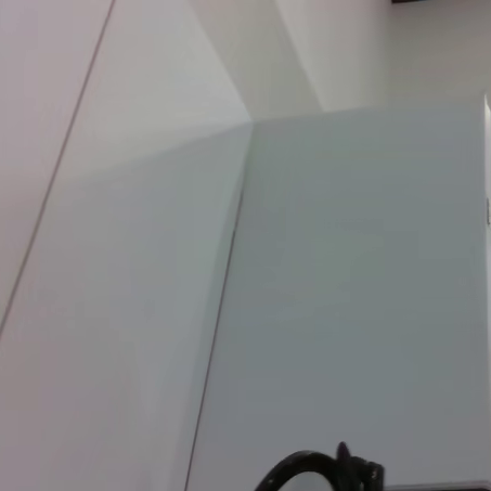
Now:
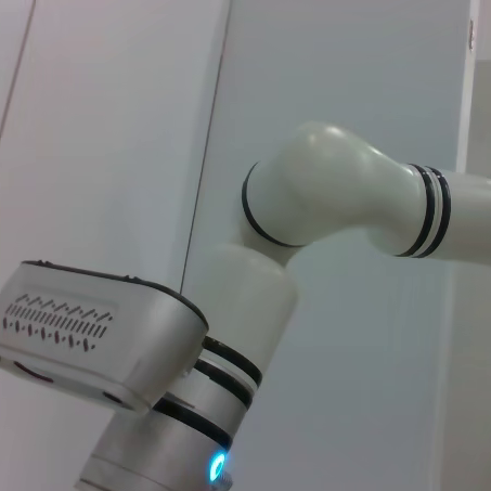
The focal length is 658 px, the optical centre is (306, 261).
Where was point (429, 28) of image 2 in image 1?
[446, 206]
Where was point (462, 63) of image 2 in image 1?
[483, 240]
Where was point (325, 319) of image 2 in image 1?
out of view
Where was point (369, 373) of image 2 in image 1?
out of view
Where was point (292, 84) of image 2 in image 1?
[307, 260]
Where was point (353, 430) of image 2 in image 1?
out of view
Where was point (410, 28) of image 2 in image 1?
[426, 206]
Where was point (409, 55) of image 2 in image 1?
[427, 232]
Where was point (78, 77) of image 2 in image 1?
[89, 261]
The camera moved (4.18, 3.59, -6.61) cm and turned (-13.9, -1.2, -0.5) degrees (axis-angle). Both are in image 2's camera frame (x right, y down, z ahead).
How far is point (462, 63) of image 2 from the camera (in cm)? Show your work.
Same point in image 1: (483, 240)
Lens distortion: small
Without the rotation = (483, 240) rotated by (13.9, 1.2, 0.5) degrees = (506, 77)
Shift in x = 506 - 462 = 44 px
Pixels from centre = 506 - 306 = 200 px
Depth = (focal length · move right - pixels from centre · move ahead) / shift = (658 · 4.18 - 200 · (-6.61)) / 44 = (2750.44 - (-1322)) / 44 = 4072.44 / 44 = 92.6 cm
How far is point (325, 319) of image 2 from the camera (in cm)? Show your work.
Same point in image 1: out of view, so can't triangulate
Estimated depth ≈ 86.3 cm
